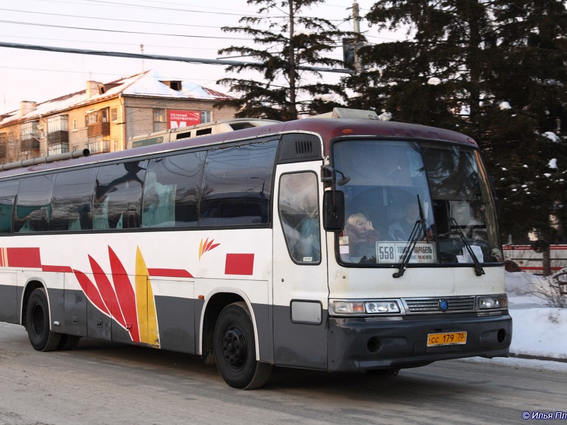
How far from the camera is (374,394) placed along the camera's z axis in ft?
31.2

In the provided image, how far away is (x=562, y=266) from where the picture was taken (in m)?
29.8

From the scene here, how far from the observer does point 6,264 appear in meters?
15.7

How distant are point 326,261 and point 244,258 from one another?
1501mm

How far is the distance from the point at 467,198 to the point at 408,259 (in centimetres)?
132

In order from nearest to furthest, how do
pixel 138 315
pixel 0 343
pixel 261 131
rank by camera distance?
pixel 261 131
pixel 138 315
pixel 0 343

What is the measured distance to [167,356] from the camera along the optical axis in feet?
44.3

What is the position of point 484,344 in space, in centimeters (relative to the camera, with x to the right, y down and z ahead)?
(219, 144, 917)

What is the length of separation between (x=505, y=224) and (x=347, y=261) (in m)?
11.3

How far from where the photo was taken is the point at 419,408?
28.1 feet

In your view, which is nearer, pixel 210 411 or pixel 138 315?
pixel 210 411

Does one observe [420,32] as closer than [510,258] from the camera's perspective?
Yes

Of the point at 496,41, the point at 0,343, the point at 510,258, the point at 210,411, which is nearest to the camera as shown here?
the point at 210,411

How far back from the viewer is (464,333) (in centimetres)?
901

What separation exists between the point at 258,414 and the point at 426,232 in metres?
2.64

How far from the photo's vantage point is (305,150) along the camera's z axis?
30.4ft

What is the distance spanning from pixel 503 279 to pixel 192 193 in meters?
4.07

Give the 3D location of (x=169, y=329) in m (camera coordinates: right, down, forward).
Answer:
(-1.52, 1.56, 11.22)

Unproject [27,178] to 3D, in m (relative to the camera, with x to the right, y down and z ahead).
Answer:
(-4.77, -0.63, 15.58)

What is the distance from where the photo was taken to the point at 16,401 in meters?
9.20

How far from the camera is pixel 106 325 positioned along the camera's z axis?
12812 millimetres

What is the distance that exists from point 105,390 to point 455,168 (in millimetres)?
4869

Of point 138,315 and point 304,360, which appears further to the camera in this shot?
point 138,315
